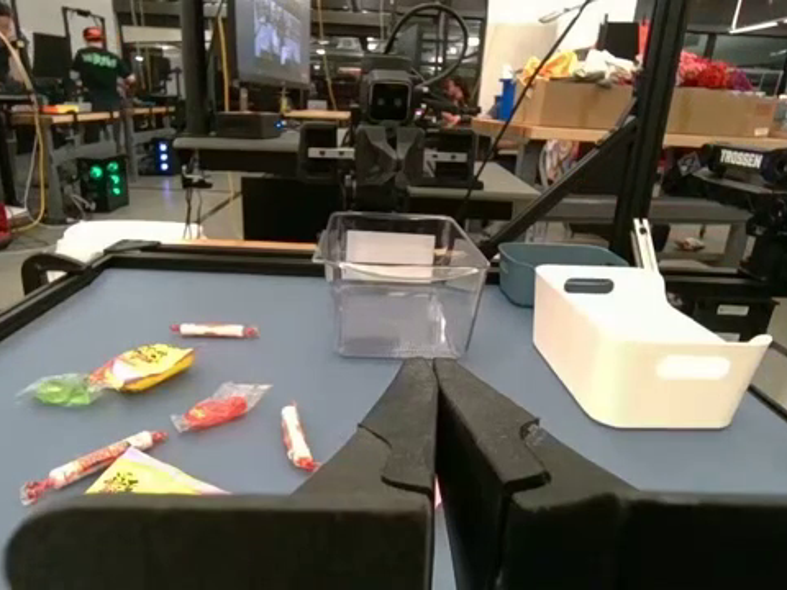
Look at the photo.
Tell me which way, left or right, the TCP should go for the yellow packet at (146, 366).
left
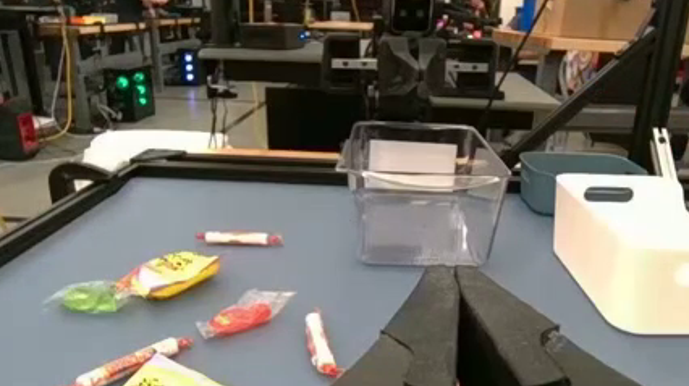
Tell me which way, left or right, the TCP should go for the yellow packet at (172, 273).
left
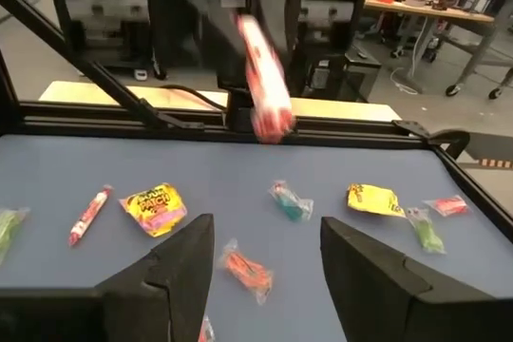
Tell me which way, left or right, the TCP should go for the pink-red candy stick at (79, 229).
left
